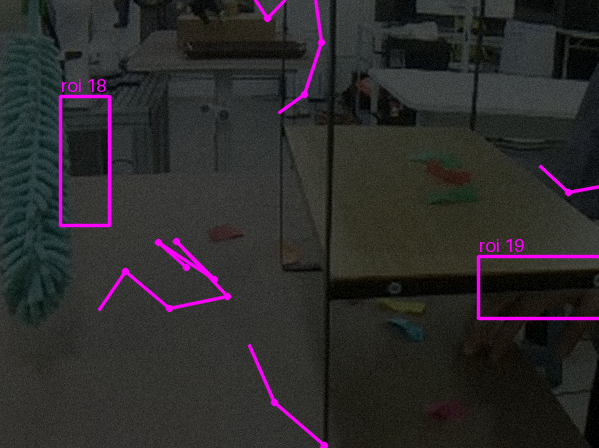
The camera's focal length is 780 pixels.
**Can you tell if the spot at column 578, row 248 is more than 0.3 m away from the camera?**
Yes

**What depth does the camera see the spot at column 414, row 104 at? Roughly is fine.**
About 1.91 m

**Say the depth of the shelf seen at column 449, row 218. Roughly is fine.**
About 0.53 m

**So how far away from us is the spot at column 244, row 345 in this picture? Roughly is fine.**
About 0.69 m

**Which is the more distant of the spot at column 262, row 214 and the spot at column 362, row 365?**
The spot at column 262, row 214

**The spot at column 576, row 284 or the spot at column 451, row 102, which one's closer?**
The spot at column 576, row 284

